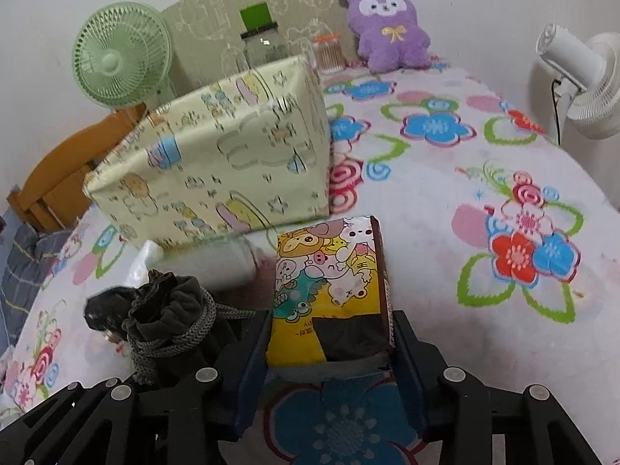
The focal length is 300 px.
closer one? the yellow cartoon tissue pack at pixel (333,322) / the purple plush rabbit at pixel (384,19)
the yellow cartoon tissue pack
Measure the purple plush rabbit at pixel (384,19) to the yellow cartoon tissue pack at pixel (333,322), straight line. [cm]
roughly 53.3cm
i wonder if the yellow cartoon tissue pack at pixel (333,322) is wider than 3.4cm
yes
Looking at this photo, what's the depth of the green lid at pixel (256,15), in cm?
roughly 39.1cm
